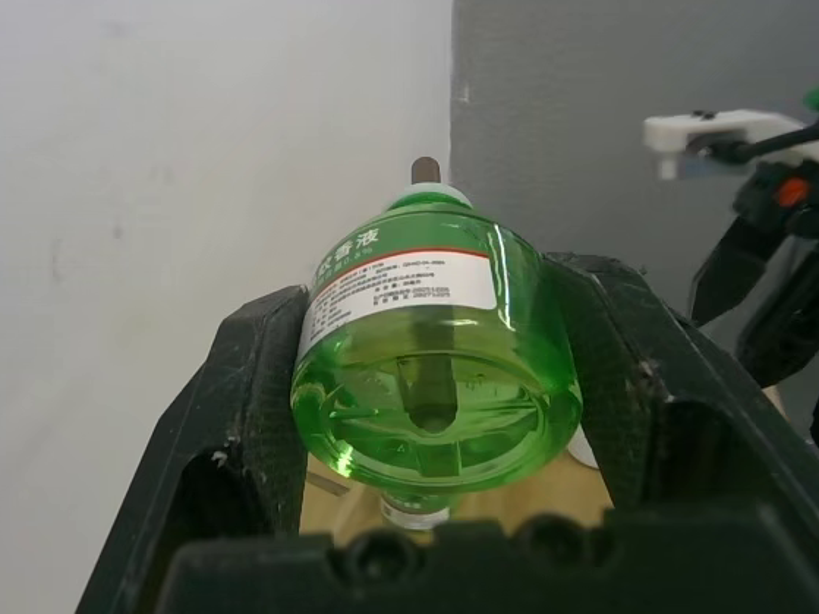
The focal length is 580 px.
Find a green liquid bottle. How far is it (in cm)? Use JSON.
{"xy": [437, 393], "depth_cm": 8.3}
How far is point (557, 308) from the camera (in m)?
0.089
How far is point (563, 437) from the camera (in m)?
0.087
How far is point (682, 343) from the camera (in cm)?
7.0
